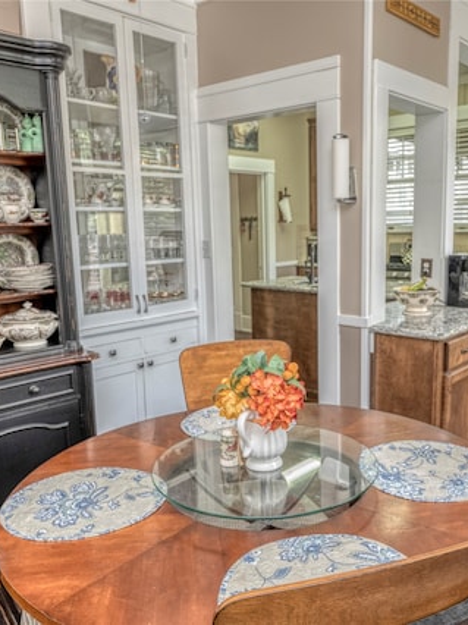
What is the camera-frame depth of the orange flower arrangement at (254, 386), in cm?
143.7
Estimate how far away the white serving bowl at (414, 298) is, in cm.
302.7
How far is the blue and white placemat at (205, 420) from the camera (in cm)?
190.8
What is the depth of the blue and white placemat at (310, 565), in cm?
109.1
